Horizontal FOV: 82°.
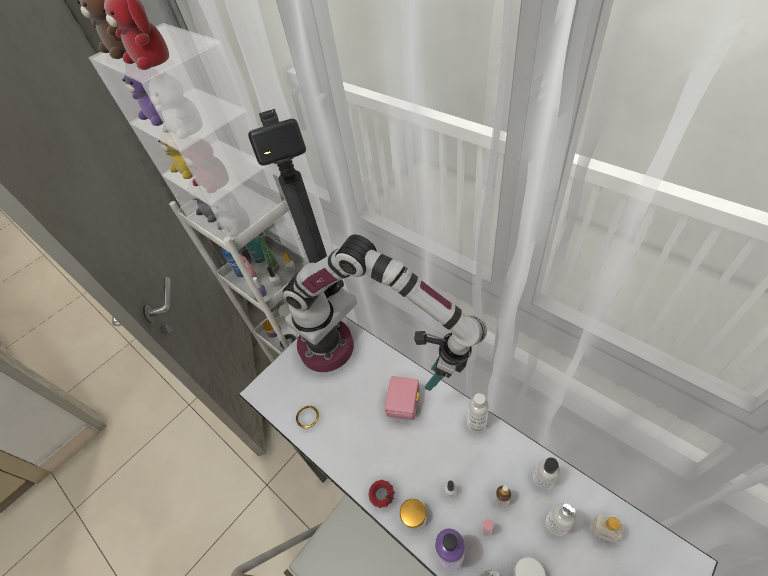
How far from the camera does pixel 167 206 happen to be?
1672 mm

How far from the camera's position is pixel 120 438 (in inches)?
82.30

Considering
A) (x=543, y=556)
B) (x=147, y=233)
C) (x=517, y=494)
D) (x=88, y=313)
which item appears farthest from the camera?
(x=88, y=313)

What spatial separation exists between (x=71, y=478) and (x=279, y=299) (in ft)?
5.00

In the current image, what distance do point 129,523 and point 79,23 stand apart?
187.4cm

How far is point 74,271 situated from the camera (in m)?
0.98

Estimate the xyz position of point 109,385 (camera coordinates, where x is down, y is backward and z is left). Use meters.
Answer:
(0.506, -2.285, 1.424)

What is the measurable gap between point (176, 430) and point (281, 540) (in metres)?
0.75

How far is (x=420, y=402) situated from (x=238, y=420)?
845 mm

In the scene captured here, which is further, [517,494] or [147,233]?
[147,233]

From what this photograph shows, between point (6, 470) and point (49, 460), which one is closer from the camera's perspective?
point (6, 470)

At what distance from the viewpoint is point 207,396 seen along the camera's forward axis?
1.49m

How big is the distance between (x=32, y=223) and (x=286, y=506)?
4.662 ft

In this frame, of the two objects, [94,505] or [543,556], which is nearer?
[543,556]

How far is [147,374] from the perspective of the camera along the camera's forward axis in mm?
2299

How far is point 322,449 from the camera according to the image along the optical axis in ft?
3.87

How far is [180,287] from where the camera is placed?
5.051ft

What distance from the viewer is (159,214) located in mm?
1560

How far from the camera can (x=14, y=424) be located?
1791mm

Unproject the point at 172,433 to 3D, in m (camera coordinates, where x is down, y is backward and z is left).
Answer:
(0.685, -2.075, 0.996)

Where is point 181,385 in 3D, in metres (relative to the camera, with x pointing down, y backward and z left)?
(0.494, -2.233, 1.026)

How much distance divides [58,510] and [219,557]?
79.8cm

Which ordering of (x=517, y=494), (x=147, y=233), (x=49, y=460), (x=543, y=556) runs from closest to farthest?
(x=543, y=556)
(x=517, y=494)
(x=147, y=233)
(x=49, y=460)
